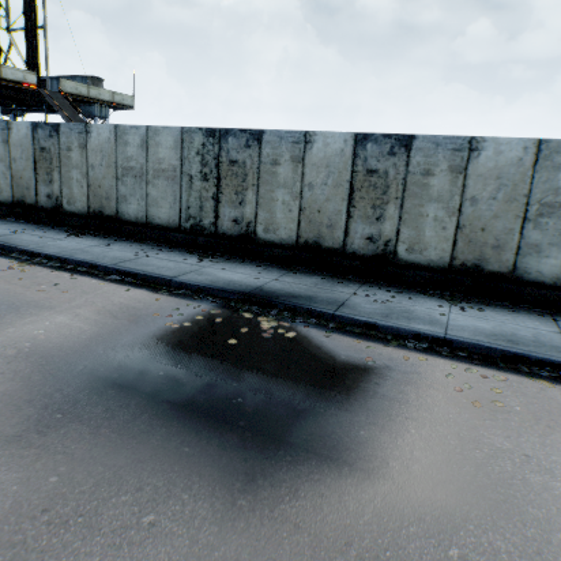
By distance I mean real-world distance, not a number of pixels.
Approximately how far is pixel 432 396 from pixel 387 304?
10.9 ft

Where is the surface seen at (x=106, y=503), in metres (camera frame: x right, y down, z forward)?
(-1.43, 1.82, 3.54)

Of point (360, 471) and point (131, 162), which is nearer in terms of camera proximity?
point (360, 471)

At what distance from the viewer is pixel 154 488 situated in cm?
376

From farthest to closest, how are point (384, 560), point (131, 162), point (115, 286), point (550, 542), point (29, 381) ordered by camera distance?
1. point (131, 162)
2. point (115, 286)
3. point (29, 381)
4. point (550, 542)
5. point (384, 560)

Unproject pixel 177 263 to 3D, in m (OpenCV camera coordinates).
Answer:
(-2.62, -0.44, 10.86)

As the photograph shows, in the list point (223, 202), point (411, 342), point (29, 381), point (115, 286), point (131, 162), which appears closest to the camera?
point (29, 381)

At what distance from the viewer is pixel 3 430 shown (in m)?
4.28

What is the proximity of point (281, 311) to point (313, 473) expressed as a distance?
450cm

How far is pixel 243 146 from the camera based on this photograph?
1134 cm

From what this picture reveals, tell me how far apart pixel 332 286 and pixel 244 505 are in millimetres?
6657

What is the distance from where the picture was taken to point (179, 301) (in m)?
8.62

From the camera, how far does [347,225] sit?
10718 mm

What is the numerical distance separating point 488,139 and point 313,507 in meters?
8.32

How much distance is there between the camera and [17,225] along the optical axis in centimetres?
1426

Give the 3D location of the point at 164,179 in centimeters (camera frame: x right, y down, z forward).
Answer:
(-343, -298, 1251)

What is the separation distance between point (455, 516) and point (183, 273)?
756cm

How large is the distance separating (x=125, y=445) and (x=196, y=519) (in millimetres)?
1181

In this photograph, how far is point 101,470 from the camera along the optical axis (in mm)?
3894

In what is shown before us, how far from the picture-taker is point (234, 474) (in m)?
4.02

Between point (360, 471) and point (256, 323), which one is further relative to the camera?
point (256, 323)

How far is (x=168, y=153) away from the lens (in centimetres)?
1227

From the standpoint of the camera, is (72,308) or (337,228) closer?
(72,308)
